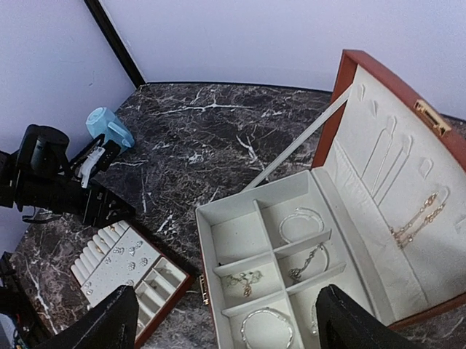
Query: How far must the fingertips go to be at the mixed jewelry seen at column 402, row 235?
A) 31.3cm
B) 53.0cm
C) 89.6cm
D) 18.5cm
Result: D
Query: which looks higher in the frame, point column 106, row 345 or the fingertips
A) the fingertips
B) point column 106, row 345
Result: A
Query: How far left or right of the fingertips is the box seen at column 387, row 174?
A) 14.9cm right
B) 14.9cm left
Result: A
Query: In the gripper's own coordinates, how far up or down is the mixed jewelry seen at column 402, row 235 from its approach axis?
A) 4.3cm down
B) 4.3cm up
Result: A
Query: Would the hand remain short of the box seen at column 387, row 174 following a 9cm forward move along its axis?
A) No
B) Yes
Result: B
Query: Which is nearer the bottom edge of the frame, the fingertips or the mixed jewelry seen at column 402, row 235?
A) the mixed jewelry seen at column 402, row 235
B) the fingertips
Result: B
